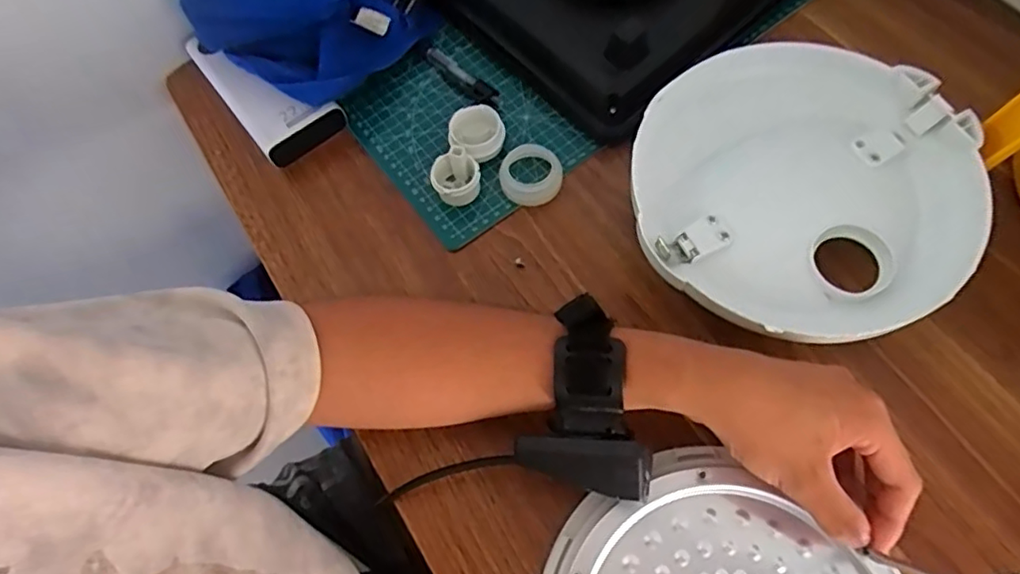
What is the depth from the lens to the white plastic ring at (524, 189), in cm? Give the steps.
Edges: (498, 175), (563, 175)
Actual size across the line of sight ≈ 4.7 cm
Size in pixels = 563 - 498 = 65 px
Focal length ≈ 600 px
Distance = focal length * actual size / size in pixels = 600 * 4.7 / 65 = 43.4 cm
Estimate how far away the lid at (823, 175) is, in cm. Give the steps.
Edges: (631, 193), (992, 193)
Actual size across the line of sight ≈ 23.6 cm
Size in pixels = 992 - 631 = 361 px
Distance = focal length * actual size / size in pixels = 600 * 23.6 / 361 = 39.2 cm
